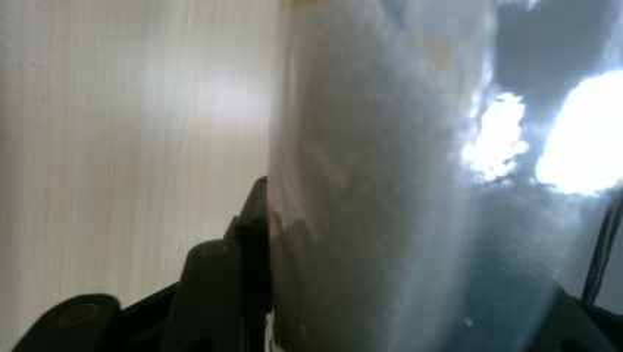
Question: I'm wondering how far the point at 99,200 is from the point at 33,181. Give it in metres. A rough figure will do.
Answer: 0.04 m.

Question: I'm wondering how far the point at 84,30 is from the point at 103,338. Give it in metres. A rough figure will do.
Answer: 0.17 m.

Question: I'm wondering how far the point at 219,323 is from the point at 44,63. Give it in metres. A rough figure will do.
Answer: 0.16 m.

